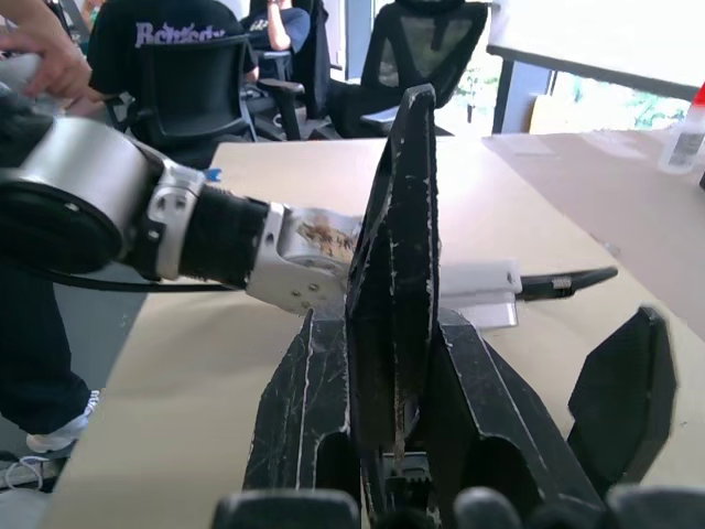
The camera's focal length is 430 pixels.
Looking at this photo, what's the depth of the spot at [411, 385] (mm)? Digits only.
75

The spot at [295, 222] vs the spot at [337, 359], which is nearer the lens?
spot at [337, 359]

Compute the depth of the spot at [106, 172] in camera coordinates. Measure in mm. Digits only.
208

